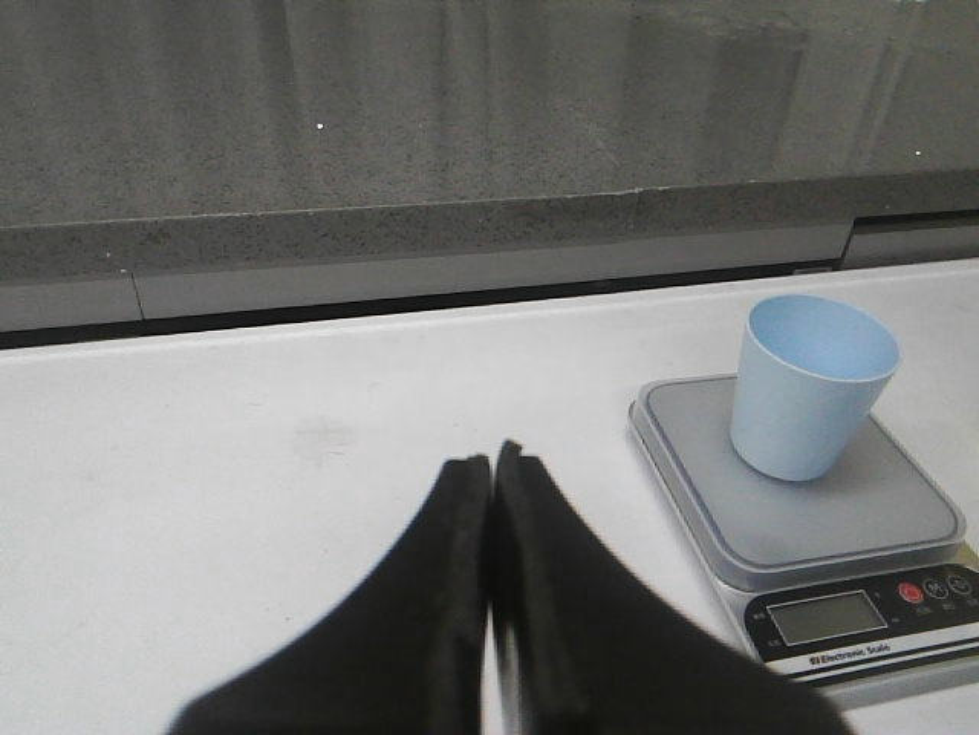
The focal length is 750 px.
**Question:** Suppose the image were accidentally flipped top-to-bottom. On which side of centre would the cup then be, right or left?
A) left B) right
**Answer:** B

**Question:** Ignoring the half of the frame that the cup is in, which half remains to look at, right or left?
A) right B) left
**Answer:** B

